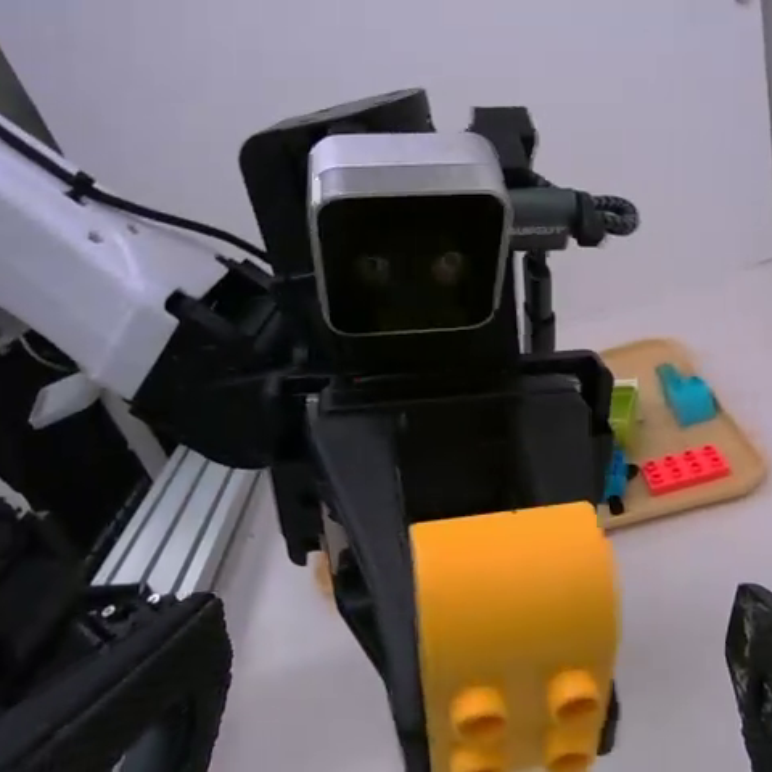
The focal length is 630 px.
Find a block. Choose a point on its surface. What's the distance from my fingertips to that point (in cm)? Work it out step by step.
Where the fingertips would meet: pixel (474, 624), depth ~ 9.5 cm
Block: pixel (518, 620), depth ~ 9.6 cm
Forward = object depth - fingertip depth = 9.6 - 9.5 = 0.1 cm
Right of the fingertips ~ 0.7 cm
Down from the fingertips ~ 0.0 cm
Straight-line distance = sqrt(forward**2 + right**2 + down**2) = sqrt(0.1**2 + 0.7**2 + 0.0**2) = 0.7 cm
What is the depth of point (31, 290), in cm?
23.4
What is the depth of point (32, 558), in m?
0.36
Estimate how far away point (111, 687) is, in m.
0.07
